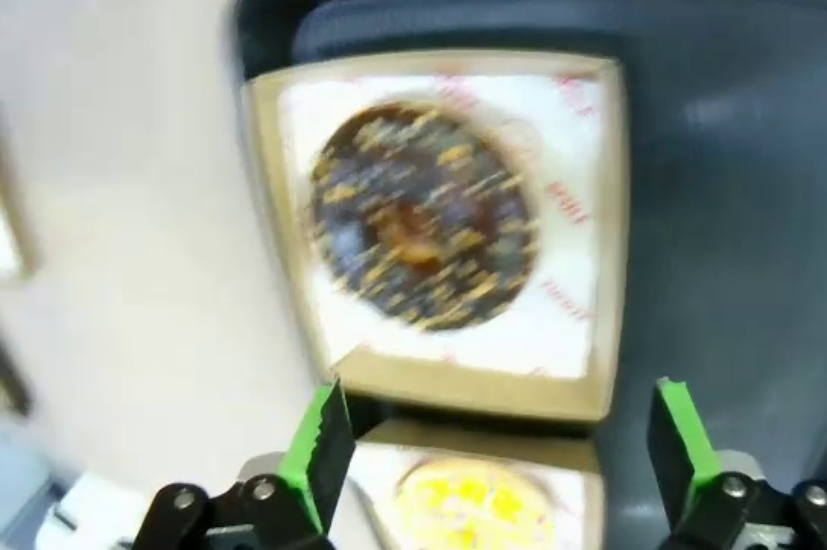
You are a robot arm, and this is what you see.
Determine the physical width of the chocolate donut at pixel (420, 213). Use a full sentence. -> In reality, the chocolate donut at pixel (420, 213) is 8.8 centimeters wide.
Roughly how far is the cardboard box at pixel (437, 380) from the black tray at pixel (798, 76) in the actual scene? Use a full sentence. -> Taking depth into account, the cardboard box at pixel (437, 380) and the black tray at pixel (798, 76) are 19.4 centimeters apart.
For this photo, is the chocolate donut at pixel (420, 213) or the cardboard box at pixel (437, 380) closer to the camera? Use a full sentence. -> In this photo, of the chocolate donut at pixel (420, 213) and the cardboard box at pixel (437, 380), the one closer to the camera is the chocolate donut.
Estimate the camera's range to the black tray. Use a full sentence. -> In this image, the depth of the black tray is roughly 17.3 centimeters.
